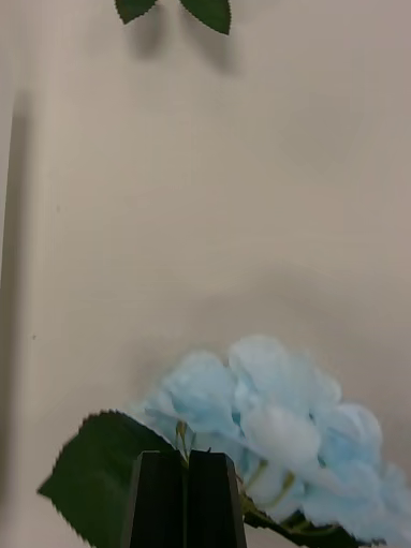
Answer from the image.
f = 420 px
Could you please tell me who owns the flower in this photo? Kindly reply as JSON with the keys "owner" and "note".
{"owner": null, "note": "The photo does not show who owns the flower, so I can't tell."}
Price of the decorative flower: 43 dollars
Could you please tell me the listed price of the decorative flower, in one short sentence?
The decorative flower is listed at 43 dollars.
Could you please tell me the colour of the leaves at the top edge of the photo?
Dark green
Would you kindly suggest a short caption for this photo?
Artificial-looking bloom near a gripper
distance from camera to pixel (398,161) in mm? Leave out the unit.
306
